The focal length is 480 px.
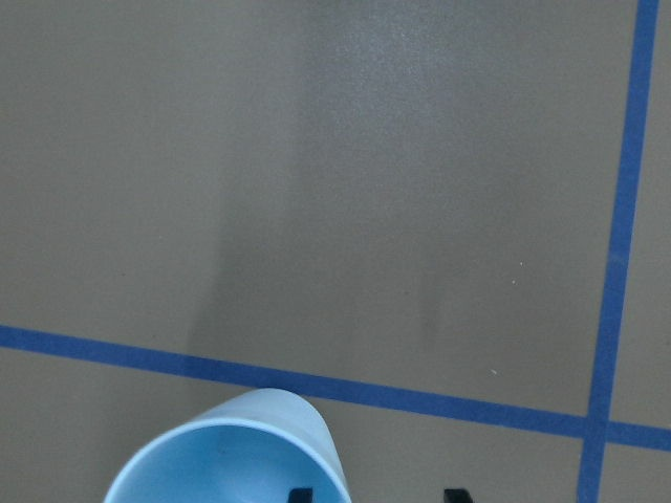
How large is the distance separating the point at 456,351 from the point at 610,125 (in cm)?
12.7

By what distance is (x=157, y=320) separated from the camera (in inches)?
8.77

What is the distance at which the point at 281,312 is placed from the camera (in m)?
0.222

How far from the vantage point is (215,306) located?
0.731ft

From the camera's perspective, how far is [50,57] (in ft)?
0.746

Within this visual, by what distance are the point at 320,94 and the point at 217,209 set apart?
72mm

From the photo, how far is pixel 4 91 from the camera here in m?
0.227

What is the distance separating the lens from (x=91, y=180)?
22.5 centimetres

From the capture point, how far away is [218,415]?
5.80 inches

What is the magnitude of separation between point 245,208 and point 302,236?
1.16 inches

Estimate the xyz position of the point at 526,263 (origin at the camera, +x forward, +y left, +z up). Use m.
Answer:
(0.222, -0.088, -0.006)

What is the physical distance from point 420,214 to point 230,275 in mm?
92

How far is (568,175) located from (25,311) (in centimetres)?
25.9

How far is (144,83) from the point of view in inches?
8.92

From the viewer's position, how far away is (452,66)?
22.5cm

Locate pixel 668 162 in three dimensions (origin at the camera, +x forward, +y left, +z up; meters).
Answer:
(0.222, -0.153, 0.040)

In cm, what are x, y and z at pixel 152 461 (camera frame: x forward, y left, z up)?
(15.3, 5.8, -6.7)
